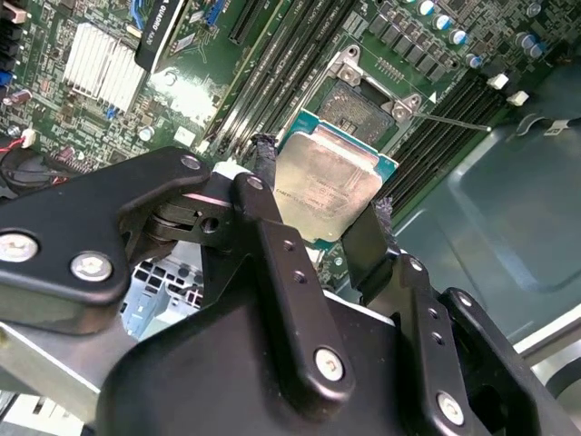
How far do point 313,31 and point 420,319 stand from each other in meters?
0.20

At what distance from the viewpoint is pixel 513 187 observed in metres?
0.23

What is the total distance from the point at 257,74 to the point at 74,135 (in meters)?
0.15

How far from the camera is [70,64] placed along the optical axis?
9.14 inches

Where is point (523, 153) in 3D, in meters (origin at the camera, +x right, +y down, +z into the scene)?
(0.154, -0.041, 0.235)

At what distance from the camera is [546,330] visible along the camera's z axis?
160 millimetres

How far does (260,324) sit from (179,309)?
0.678 ft

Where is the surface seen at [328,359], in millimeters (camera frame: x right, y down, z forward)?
(7, 25, 63)

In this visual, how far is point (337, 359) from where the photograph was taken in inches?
2.52

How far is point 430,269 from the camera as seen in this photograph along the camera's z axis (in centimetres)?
25.4

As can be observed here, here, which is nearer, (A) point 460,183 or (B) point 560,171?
(B) point 560,171

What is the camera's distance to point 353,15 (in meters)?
0.22

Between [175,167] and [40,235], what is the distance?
0.141 feet

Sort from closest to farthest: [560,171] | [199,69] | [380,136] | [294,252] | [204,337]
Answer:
[204,337], [294,252], [560,171], [199,69], [380,136]

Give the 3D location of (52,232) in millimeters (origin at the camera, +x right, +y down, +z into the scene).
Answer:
(-41, 3, 62)

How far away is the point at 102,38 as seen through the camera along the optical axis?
0.23 metres

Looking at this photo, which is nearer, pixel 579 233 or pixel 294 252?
pixel 294 252

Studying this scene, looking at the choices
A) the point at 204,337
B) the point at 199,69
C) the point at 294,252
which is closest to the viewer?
the point at 204,337

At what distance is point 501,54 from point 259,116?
16.6 cm

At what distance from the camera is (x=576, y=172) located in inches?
7.66

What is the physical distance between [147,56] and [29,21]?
0.388ft

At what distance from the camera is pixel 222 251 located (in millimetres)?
110

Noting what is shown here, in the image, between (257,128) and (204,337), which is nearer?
(204,337)
